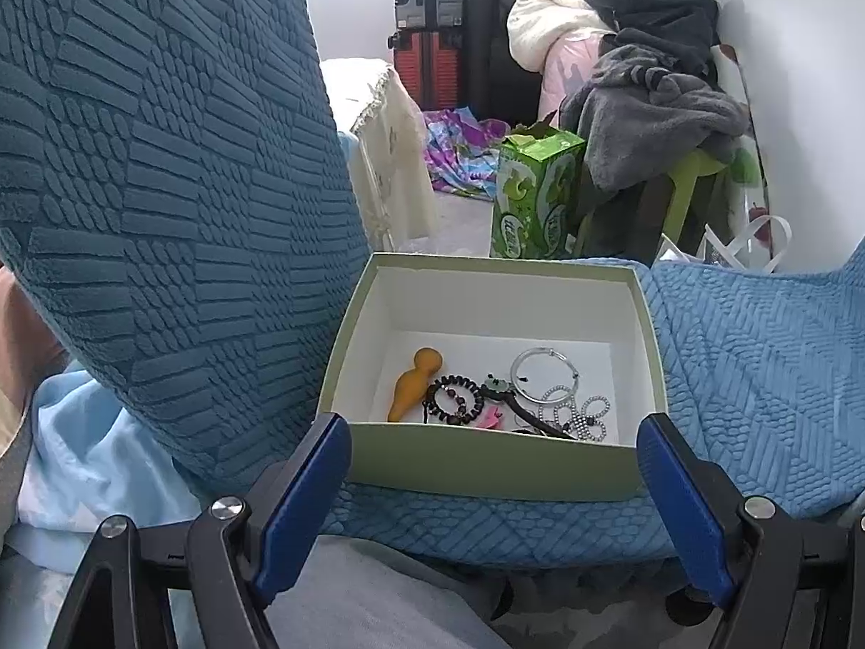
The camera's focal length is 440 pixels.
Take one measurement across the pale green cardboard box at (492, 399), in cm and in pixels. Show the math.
Actual size ≈ 20.5 cm
Edges: (487, 496), (501, 259)
Size in the image = √((501 - 487)² + (496 - 259)²) = 237 px
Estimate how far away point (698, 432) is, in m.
0.38
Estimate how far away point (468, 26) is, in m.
1.39
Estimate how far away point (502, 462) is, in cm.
29.5
